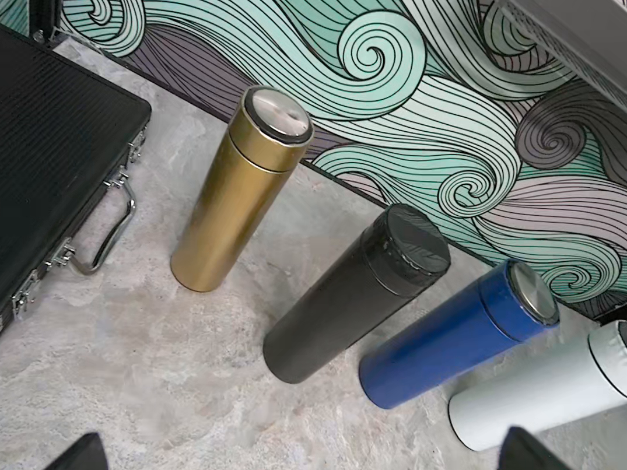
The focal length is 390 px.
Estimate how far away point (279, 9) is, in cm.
54.9
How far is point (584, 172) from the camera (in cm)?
66.4
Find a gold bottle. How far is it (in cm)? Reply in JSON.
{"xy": [269, 133], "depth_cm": 28.8}
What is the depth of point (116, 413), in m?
0.34
